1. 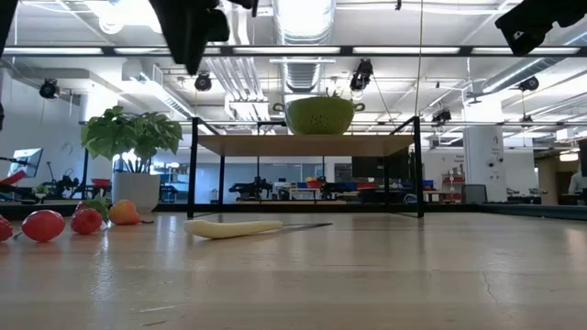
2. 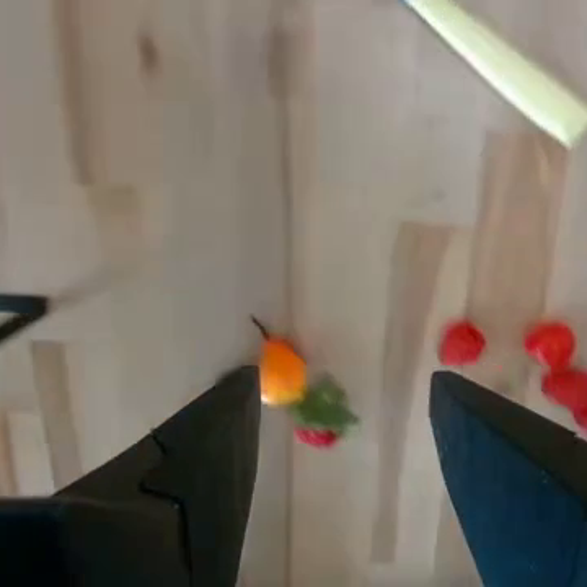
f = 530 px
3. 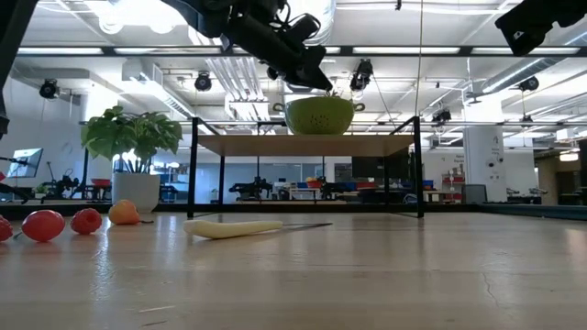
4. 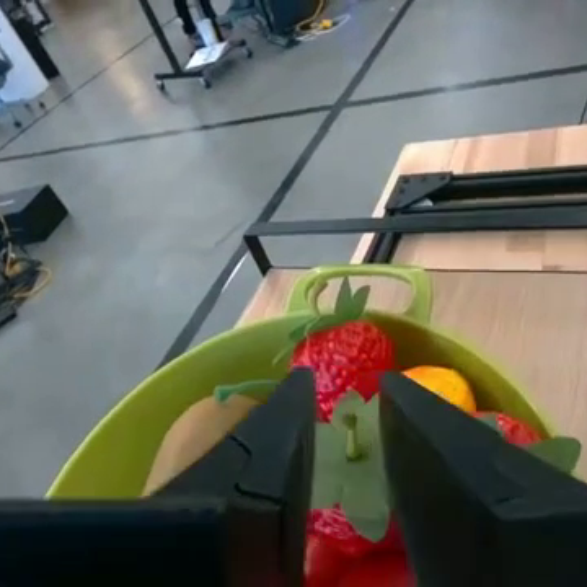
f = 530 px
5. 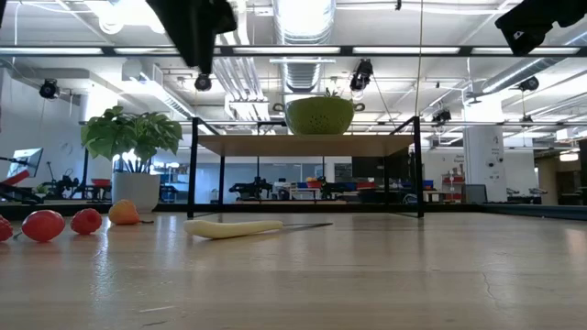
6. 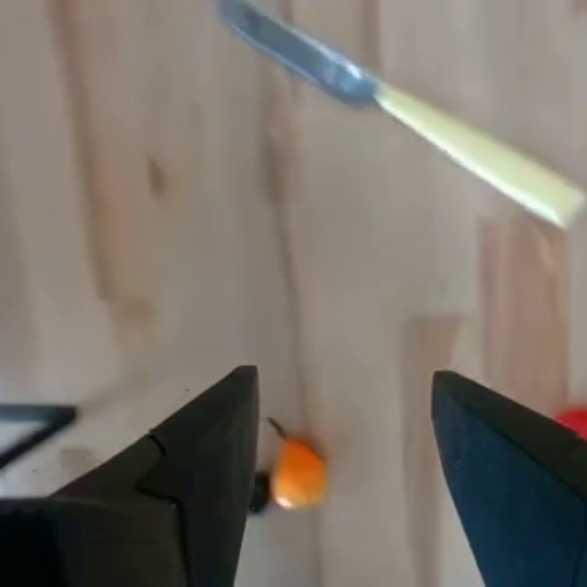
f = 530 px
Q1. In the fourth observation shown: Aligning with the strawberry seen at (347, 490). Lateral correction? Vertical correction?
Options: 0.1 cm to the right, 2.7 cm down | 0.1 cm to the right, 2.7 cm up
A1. 0.1 cm to the right, 2.7 cm down

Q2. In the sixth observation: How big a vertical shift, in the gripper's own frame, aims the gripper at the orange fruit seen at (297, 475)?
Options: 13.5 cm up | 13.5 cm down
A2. 13.5 cm down

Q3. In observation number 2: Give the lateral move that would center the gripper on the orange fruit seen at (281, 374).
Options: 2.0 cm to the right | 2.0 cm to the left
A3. 2.0 cm to the left

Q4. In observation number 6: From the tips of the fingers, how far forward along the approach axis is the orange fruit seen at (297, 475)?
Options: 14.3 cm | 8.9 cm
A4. 14.3 cm

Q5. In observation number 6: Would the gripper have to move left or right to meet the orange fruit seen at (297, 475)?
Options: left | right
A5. left

